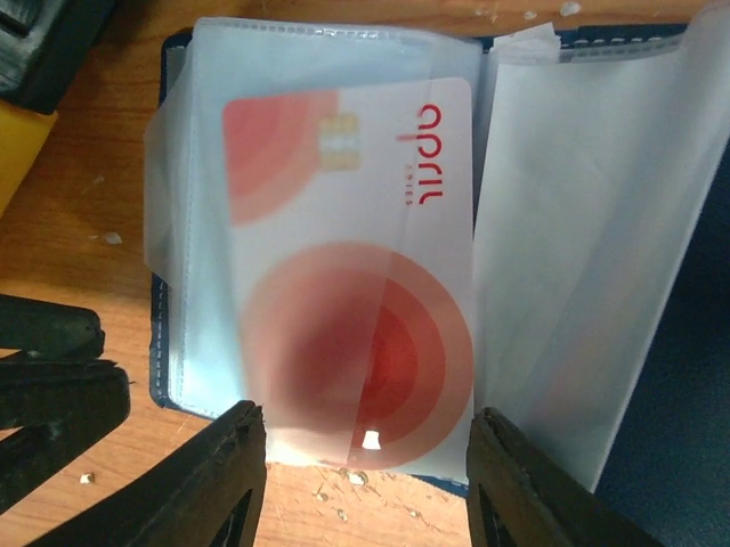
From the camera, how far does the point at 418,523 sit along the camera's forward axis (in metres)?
0.12

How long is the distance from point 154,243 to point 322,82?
0.203ft

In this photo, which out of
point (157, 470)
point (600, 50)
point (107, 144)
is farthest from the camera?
point (107, 144)

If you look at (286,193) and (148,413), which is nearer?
(286,193)

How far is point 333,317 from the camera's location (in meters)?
0.10

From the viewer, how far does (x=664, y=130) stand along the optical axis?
78mm

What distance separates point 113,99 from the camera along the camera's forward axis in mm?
130

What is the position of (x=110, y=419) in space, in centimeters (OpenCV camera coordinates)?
(-5.7, 3.3, 9.8)

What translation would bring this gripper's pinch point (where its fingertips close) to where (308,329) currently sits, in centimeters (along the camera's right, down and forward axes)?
(-1.4, -2.0, 0.3)

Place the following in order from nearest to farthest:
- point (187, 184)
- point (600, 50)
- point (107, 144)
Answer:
point (600, 50), point (187, 184), point (107, 144)

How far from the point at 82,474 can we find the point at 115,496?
12.3 centimetres

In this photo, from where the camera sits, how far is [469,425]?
9.4cm

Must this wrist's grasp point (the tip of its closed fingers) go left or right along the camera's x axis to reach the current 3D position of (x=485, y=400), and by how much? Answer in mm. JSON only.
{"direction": "right", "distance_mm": 24}

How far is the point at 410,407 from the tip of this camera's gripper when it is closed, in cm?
0.9

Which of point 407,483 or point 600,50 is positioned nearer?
point 600,50

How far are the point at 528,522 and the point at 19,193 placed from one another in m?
0.17

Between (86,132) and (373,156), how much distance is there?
9.8cm

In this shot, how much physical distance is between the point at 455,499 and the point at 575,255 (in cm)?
6.7

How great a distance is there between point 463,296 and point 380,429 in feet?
0.11

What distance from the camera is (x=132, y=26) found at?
12.5cm

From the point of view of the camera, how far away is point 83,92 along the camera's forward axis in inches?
5.23

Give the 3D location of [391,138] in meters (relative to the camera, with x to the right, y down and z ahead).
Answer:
(0.005, -0.027, 0.090)

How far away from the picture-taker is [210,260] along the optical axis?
0.11 meters

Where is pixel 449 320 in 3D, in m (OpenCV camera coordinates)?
(0.017, 0.010, 0.092)

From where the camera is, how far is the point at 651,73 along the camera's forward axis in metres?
0.08

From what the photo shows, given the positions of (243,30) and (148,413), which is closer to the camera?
(243,30)

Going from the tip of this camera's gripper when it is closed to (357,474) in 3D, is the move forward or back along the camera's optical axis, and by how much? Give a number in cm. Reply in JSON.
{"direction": "forward", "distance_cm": 2.3}
